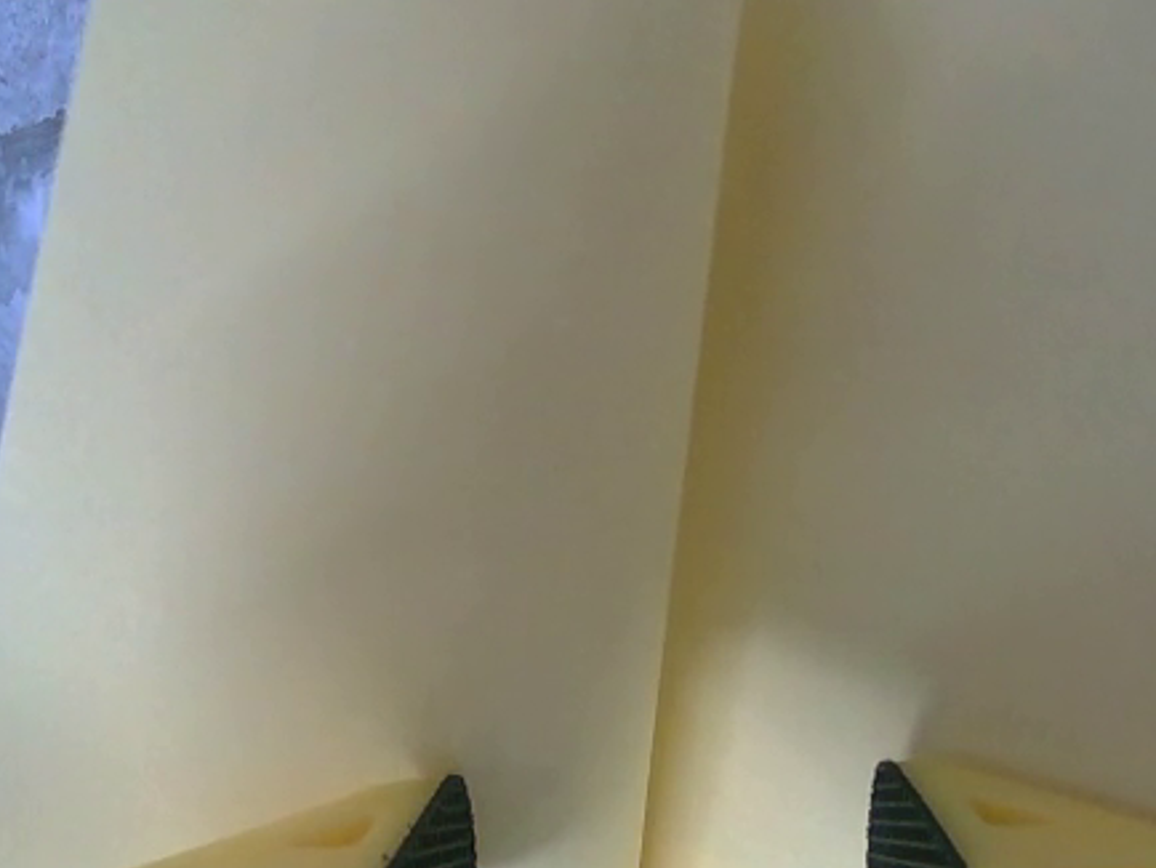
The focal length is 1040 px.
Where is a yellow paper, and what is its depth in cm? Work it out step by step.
Position in the image: (331, 523)
Opposite edges: (24, 347), (684, 432)
Size in the image = sqrt((684 - 24)^2 + (432 - 347)^2) = 665 px
True size: about 6.4 cm
Depth = focal length * true size / size in the image = 1040 * 6.4 / 665 = 10.0 cm
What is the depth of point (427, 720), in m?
0.10
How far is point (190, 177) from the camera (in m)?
0.09
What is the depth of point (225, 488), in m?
0.09
